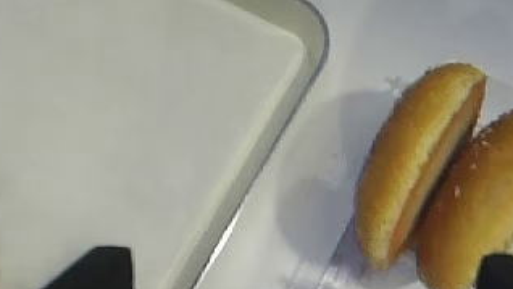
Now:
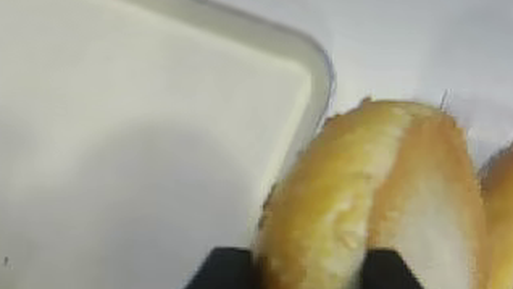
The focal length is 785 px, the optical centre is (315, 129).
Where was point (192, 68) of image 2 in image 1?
[191, 28]
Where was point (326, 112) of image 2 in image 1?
[312, 84]
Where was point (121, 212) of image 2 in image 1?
[103, 149]
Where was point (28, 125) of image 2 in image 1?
[22, 58]
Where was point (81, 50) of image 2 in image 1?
out of view
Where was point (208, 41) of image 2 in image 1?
[210, 6]
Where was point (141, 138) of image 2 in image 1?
[132, 84]
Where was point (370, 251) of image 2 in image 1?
moved
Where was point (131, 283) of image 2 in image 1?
[103, 217]
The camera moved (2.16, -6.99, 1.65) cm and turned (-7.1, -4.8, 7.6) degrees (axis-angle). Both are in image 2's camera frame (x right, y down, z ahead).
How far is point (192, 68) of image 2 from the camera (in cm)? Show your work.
In image 1: (191, 28)
Lens distortion: small
With the camera's turn undone = (191, 28) rotated by (7.1, 4.8, -7.6) degrees = (237, -58)
Parallax in y = -58 - 68 = -126 px
Pixels from centre = -58 - 129 = -187 px
Depth = (focal length · move down - pixels from centre · move ahead) / parallax = (785 · (-6.99) - (-187) · 1.65) / (-126) = (-5487.15 - (-308.55)) / (-126) = -5178.6 / (-126) = 41.1 cm
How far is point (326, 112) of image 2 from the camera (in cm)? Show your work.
In image 1: (312, 84)
Lens distortion: small
With the camera's turn undone = (312, 84) rotated by (7.1, 4.8, -7.6) degrees = (366, -18)
Parallax in y = -18 - 112 = -130 px
Pixels from centre = -18 - 129 = -147 px
Depth = (focal length · move down - pixels from centre · move ahead) / parallax = (785 · (-6.99) - (-147) · 1.65) / (-130) = (-5487.15 - (-242.55)) / (-130) = -5244.6 / (-130) = 40.3 cm
